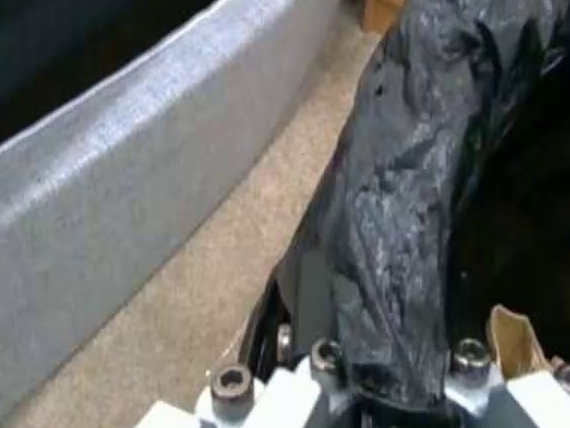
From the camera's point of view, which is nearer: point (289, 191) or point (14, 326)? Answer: point (14, 326)
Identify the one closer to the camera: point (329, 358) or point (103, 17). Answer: point (329, 358)
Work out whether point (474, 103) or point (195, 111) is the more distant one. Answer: point (195, 111)
